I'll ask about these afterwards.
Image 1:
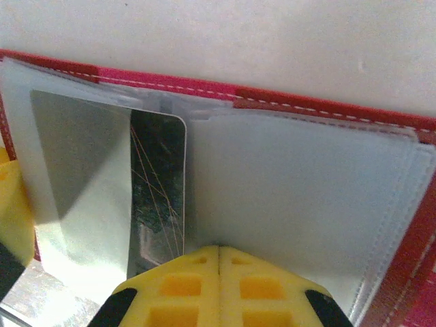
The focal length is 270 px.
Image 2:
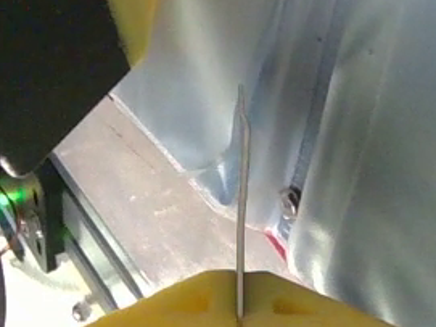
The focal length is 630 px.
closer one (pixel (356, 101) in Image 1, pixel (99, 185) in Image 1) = pixel (356, 101) in Image 1
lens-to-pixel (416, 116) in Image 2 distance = 11.1 cm
